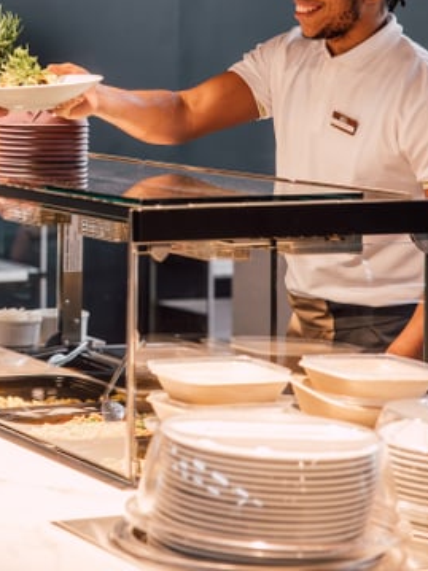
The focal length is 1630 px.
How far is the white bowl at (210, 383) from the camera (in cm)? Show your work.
Edges: (153, 375), (291, 371)
Actual size ≈ 17.7 cm
Size in the image = sqrt((291 - 153)^2 + (375 - 371)^2) = 138 px
Distance from the camera = focal length * actual size / size in the image = 1630 * 17.7 / 138 = 209.1 cm
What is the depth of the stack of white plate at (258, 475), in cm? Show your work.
Edges: (128, 503), (381, 503)
Actual size ≈ 27.1 cm
Size in the image = 381 - 128 = 253 px
Distance from the camera = focal length * actual size / size in the image = 1630 * 27.1 / 253 = 174.6 cm
